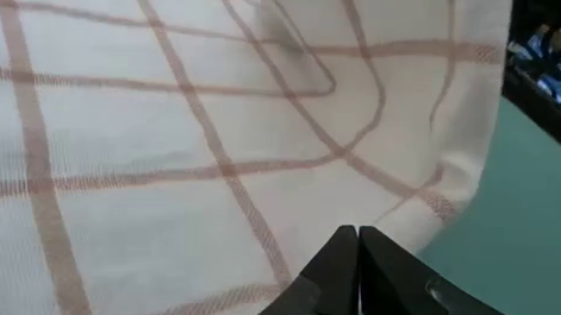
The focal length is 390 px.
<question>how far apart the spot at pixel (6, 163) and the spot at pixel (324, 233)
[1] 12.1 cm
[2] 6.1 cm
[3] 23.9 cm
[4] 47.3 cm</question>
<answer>1</answer>
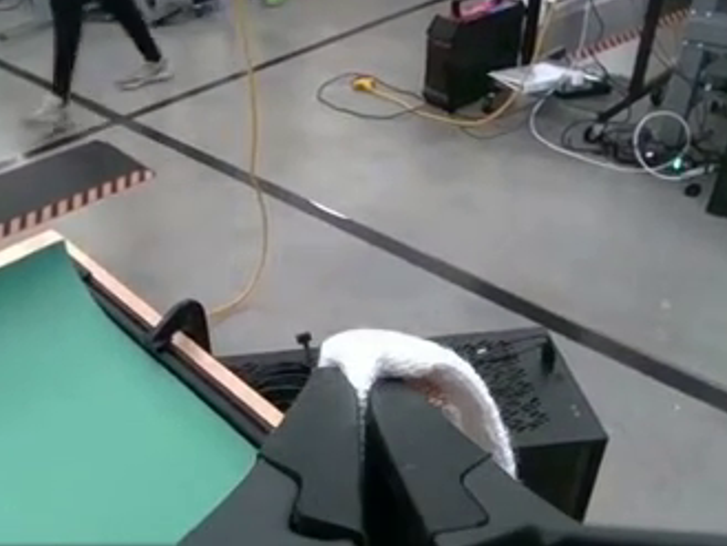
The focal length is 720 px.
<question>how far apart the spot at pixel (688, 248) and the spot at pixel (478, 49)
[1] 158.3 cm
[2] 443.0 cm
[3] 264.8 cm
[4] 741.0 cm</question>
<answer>1</answer>
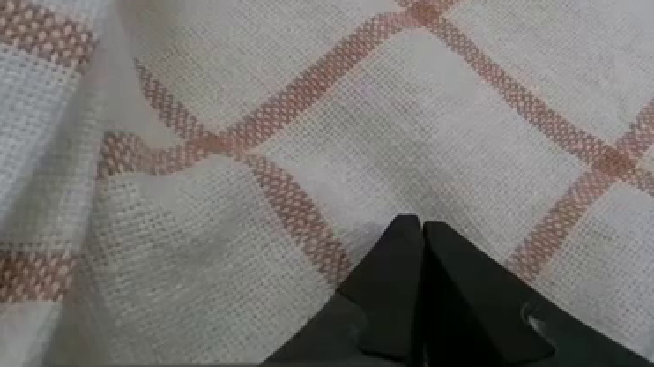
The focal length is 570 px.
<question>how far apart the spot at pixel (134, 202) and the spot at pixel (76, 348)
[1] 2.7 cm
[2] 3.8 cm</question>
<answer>1</answer>
